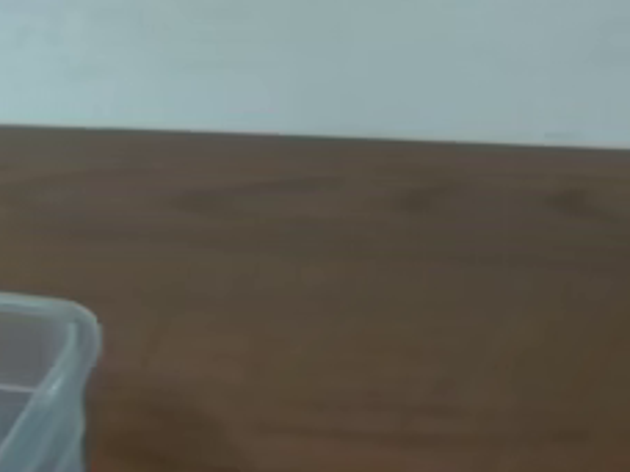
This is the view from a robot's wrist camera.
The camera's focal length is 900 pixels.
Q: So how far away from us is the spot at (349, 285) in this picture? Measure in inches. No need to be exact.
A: 18 inches
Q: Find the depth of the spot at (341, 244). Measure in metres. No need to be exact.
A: 0.50 metres
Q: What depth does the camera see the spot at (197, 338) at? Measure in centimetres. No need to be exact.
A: 42 centimetres
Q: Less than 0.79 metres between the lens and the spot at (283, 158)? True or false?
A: True
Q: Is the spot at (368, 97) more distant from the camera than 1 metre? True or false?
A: False
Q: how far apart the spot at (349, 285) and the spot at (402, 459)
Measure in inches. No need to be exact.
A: 5 inches
